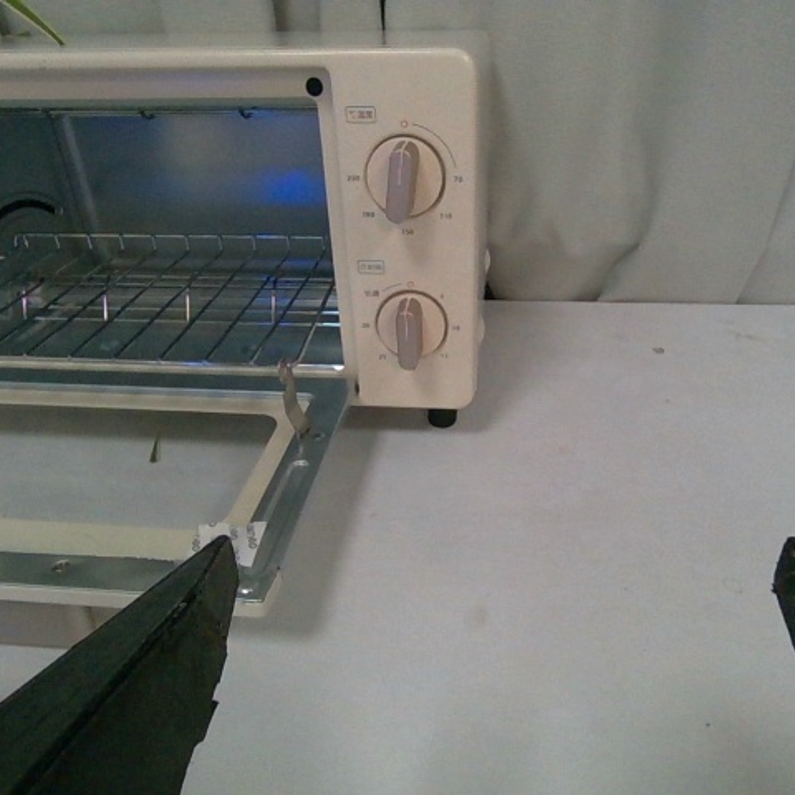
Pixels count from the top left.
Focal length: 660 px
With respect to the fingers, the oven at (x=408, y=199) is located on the left.
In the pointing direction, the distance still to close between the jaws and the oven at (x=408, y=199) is 9 inches.
